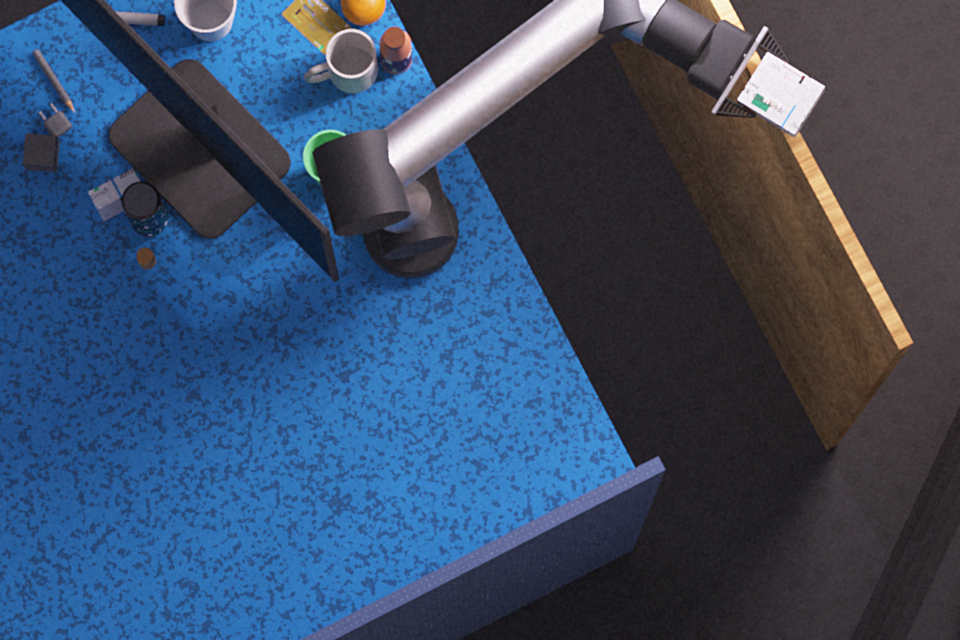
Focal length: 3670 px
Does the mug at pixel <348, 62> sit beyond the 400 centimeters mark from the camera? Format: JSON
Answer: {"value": true}
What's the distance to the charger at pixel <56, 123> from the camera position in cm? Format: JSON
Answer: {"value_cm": 511}
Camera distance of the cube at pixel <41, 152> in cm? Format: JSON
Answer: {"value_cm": 507}
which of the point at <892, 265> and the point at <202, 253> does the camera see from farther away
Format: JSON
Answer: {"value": "point at <892, 265>"}
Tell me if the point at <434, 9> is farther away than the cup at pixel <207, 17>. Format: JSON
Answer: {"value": true}
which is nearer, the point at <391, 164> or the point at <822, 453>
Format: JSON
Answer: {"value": "point at <391, 164>"}
